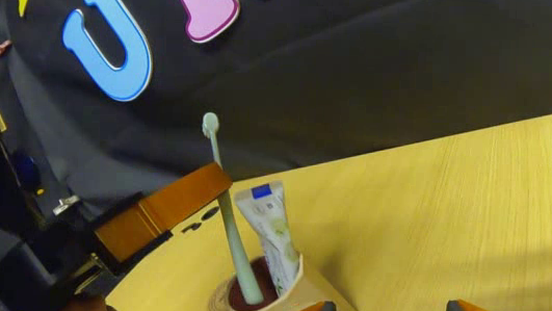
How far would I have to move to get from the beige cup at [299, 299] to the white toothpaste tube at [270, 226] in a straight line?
A straight line from the beige cup at [299, 299] to the white toothpaste tube at [270, 226] would be 59 millimeters long.
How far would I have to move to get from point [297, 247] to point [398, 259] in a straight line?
A straight line from point [297, 247] to point [398, 259] would be 161 millimeters long.
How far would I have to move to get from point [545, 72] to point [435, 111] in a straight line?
A straight line from point [545, 72] to point [435, 111] would be 172 millimeters long.
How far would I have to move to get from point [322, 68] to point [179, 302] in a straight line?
A straight line from point [322, 68] to point [179, 302] would be 453 millimeters long.
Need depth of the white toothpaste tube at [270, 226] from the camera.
Relative to the camera, the white toothpaste tube at [270, 226] sits at a depth of 215 millimeters.
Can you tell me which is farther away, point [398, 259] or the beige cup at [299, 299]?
Out of point [398, 259] and the beige cup at [299, 299], the one further from the camera is point [398, 259].
